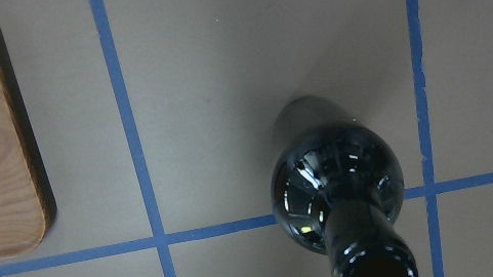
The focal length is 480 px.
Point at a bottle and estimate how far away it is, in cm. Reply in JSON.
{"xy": [337, 177], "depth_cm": 23.1}
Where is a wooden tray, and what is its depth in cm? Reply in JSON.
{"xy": [9, 201], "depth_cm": 39.7}
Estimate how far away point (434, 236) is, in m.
0.431
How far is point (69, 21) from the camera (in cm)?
36.5
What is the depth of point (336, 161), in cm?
23.6
